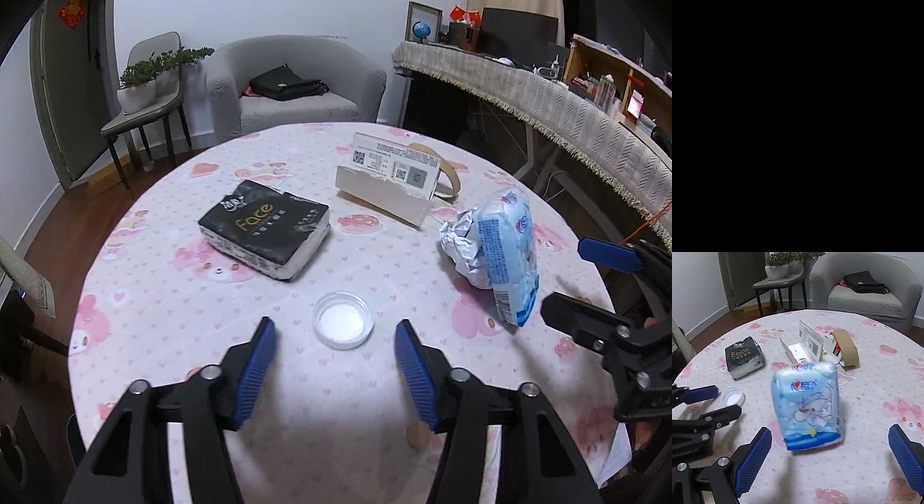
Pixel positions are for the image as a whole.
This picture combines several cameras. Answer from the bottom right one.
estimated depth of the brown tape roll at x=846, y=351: 21 cm
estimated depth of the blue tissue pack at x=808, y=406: 13 cm
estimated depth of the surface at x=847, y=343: 21 cm
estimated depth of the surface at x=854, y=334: 28 cm
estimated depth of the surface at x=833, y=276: 104 cm
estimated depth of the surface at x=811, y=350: 23 cm
